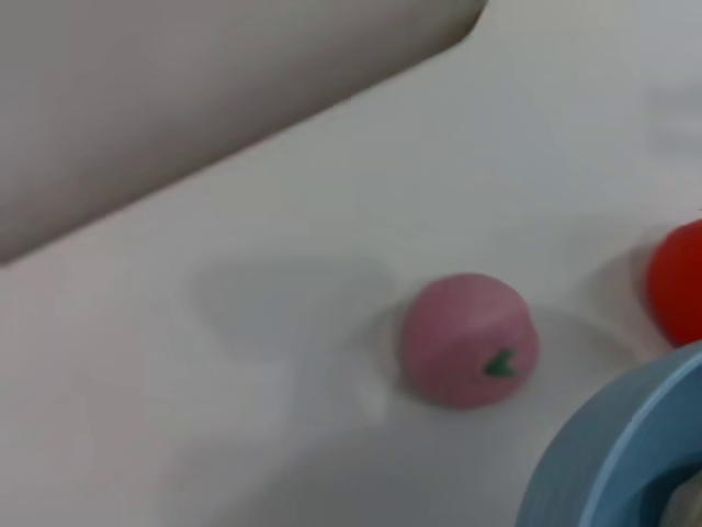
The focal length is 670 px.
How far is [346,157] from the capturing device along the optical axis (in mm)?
394

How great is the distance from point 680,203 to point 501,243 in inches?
4.25

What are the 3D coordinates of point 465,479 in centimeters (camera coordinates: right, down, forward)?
(5.8, 10.1, 31.8)

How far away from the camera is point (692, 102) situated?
0.42m

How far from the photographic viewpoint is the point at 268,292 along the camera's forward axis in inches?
14.03

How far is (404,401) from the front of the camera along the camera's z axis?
1.092 ft

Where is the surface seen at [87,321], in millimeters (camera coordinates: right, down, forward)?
(-132, 28, 347)

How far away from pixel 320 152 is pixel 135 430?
0.18 meters

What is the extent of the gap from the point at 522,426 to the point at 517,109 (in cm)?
19.5

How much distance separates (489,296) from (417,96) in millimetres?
164

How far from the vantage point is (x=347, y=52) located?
0.42 m

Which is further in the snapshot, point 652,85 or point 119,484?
point 652,85

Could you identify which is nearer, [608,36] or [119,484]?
[119,484]

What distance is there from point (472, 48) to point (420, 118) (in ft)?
0.22

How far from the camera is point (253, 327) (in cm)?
34.8

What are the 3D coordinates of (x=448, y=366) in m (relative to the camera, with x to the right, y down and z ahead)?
(0.047, 0.045, 0.303)

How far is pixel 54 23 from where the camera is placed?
11.50 inches

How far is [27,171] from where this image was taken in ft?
1.16

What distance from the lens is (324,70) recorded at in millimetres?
425

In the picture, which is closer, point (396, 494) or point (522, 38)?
point (396, 494)

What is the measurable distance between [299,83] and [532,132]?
146mm
